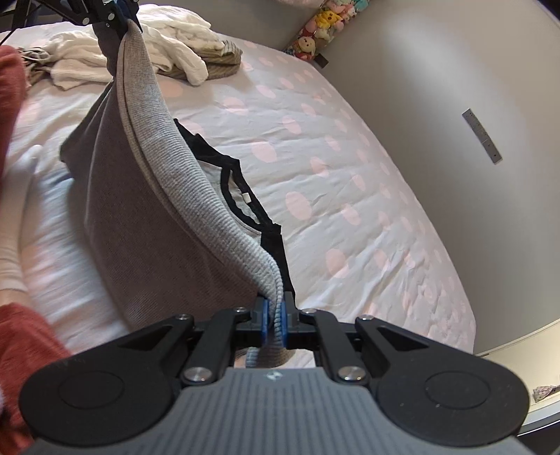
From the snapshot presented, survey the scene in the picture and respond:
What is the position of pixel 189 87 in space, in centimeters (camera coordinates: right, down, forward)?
(-20.2, -35.0, 52.6)

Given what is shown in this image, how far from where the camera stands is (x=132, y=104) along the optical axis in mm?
120

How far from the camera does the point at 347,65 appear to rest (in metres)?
1.78

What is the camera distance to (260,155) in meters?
0.55

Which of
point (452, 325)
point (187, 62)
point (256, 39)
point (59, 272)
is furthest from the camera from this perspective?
point (256, 39)

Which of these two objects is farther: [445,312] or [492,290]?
[492,290]

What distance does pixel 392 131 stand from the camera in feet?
5.71

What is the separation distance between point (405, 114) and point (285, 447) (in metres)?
2.09

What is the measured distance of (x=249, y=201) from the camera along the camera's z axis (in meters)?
0.47

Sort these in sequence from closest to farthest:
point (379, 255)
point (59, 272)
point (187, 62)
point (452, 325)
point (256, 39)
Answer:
point (59, 272)
point (187, 62)
point (379, 255)
point (452, 325)
point (256, 39)

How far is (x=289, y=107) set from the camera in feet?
2.44

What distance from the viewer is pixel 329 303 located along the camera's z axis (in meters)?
0.47

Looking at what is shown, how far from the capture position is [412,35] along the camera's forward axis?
1.34m

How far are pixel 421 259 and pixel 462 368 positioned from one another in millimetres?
905

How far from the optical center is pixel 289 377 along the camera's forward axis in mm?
56

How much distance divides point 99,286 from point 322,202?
0.49 metres

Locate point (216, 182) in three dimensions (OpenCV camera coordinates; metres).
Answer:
(-0.100, -0.091, 0.440)

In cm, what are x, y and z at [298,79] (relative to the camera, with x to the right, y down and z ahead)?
(9.7, -64.1, 94.3)

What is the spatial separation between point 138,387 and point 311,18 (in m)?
2.45

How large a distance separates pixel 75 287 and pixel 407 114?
2.08m

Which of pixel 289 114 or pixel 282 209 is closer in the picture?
pixel 282 209

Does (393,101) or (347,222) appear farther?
(393,101)

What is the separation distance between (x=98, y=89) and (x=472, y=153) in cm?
204.1
